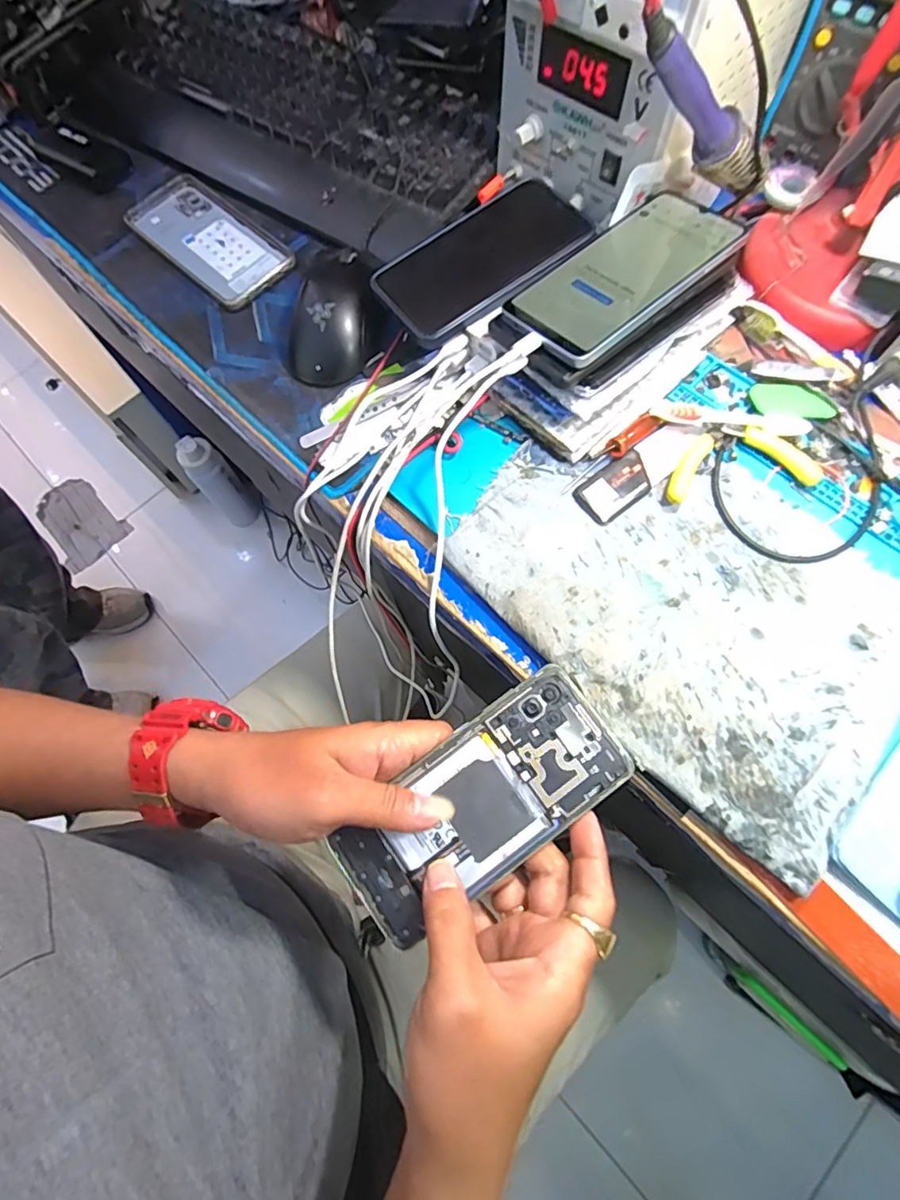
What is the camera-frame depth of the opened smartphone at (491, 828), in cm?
29.3
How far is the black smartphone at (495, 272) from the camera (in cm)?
40.2
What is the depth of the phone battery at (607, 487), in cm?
37.8
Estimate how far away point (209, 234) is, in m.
0.48
